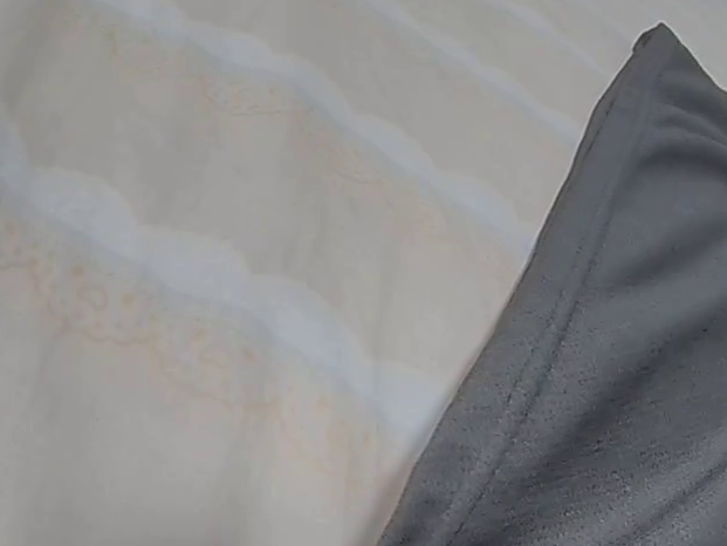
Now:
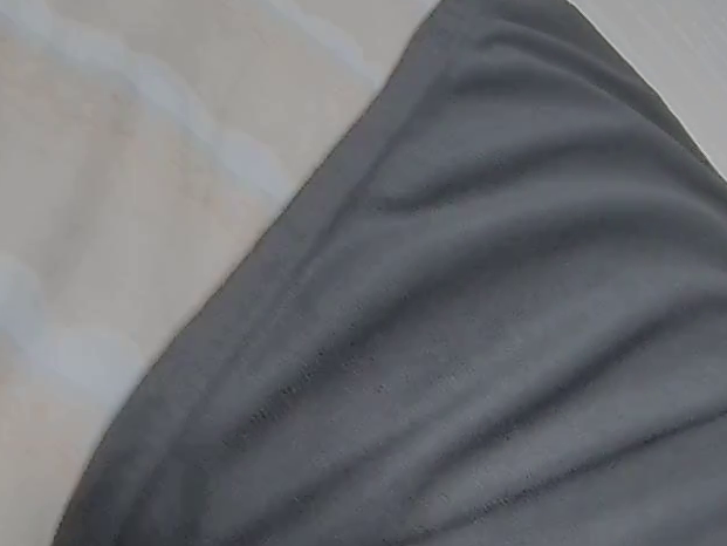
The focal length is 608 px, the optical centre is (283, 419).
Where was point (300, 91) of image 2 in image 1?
[460, 288]
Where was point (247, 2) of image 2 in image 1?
[375, 167]
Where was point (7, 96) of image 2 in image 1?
[97, 369]
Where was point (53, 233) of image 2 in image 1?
out of view
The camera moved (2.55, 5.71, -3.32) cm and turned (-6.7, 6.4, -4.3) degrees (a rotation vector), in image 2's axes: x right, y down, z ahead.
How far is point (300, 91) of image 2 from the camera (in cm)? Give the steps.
Match in image 1: (460, 288)
Lens distortion: too large to triangulate
Depth by eye ≈ 17.9 cm
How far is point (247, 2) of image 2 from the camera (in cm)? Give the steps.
Match in image 1: (375, 167)
Lens distortion: too large to triangulate
Depth by eye ≈ 18.0 cm
